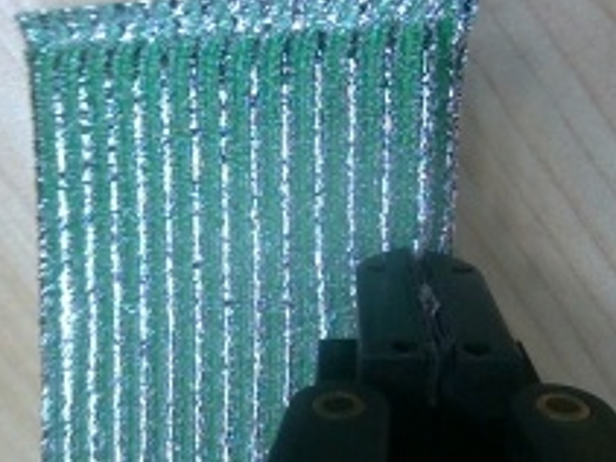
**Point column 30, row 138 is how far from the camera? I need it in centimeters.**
14.8 cm

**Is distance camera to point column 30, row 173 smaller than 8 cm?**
No

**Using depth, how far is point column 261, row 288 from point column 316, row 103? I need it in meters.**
0.035 m

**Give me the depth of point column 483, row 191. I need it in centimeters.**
13.5 cm

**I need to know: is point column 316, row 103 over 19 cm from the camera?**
No

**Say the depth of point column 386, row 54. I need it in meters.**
0.111 m

